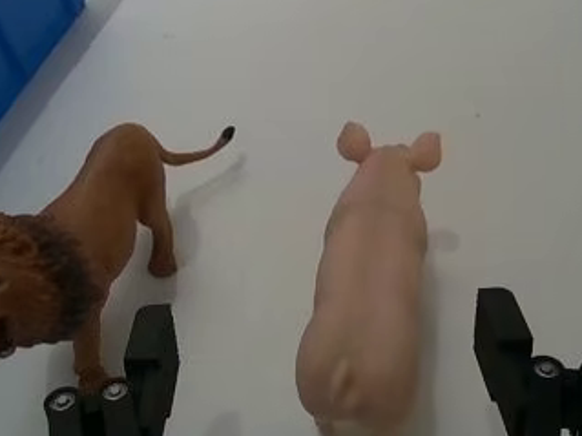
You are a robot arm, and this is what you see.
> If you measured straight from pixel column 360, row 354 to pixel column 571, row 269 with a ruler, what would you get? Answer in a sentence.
Pixel column 360, row 354 and pixel column 571, row 269 are 9.5 cm apart.
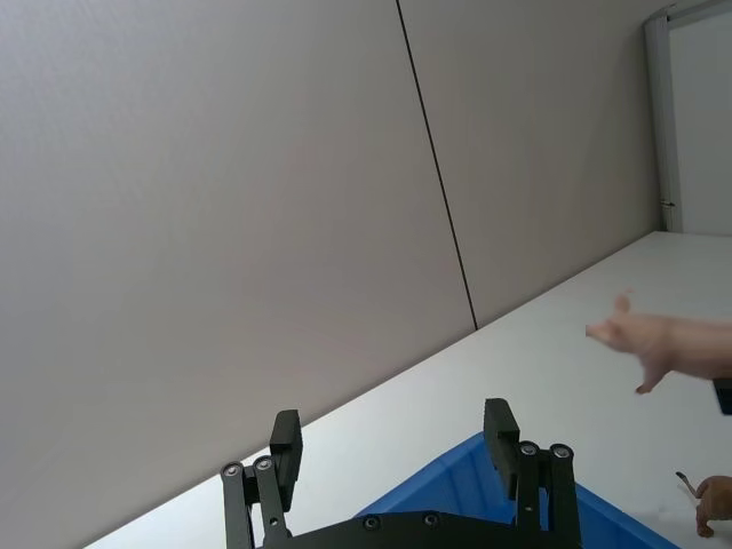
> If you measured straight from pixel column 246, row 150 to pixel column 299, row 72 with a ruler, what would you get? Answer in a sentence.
Pixel column 246, row 150 and pixel column 299, row 72 are 10.8 cm apart.
